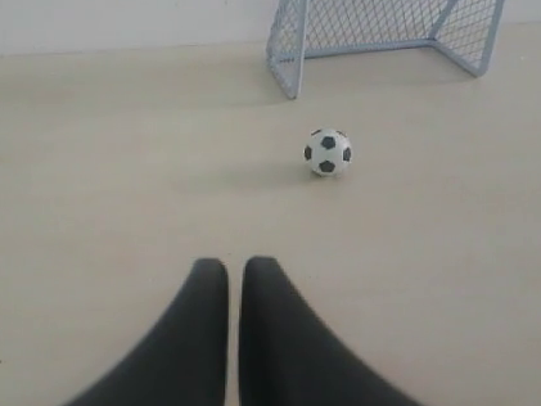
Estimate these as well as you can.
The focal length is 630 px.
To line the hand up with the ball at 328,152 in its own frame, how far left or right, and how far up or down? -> You'd move 6.7cm to the right and 8.6cm down.
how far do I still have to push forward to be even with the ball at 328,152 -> Still 34.9cm.
